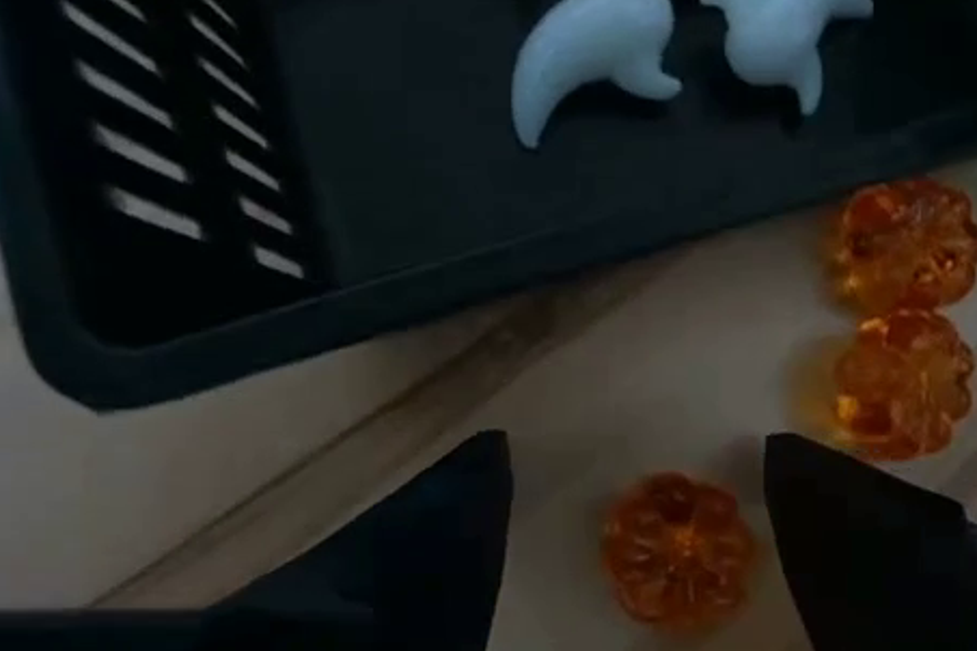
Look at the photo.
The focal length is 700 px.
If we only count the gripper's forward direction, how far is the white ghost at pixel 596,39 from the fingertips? Estimated 1.7 cm.
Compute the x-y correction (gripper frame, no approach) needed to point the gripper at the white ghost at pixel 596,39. It's 0.9 cm left and 6.3 cm up in the gripper's frame.
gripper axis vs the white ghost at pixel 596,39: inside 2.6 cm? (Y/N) N
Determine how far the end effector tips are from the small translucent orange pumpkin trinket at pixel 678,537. Close to 1.1 cm.
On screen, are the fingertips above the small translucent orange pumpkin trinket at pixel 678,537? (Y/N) Y.
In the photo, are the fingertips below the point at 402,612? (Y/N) N.
